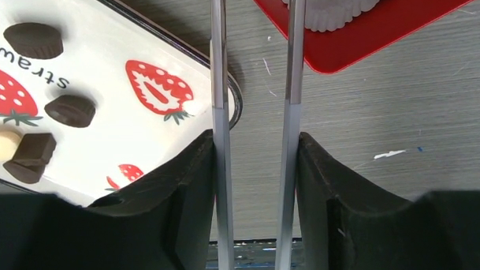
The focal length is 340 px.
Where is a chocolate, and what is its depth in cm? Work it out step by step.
Position in the image: (32, 37)
Edges: (7, 41), (61, 41)
Size in pixels = 61 - 7 = 54 px
Real size ~ 3.4 cm
Distance = focal length * real size / size in pixels = 340 * 3.4 / 54 = 21.4 cm
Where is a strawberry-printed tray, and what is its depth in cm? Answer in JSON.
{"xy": [124, 65], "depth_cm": 25.6}
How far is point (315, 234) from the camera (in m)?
0.087
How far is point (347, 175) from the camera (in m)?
0.092
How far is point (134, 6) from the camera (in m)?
0.229
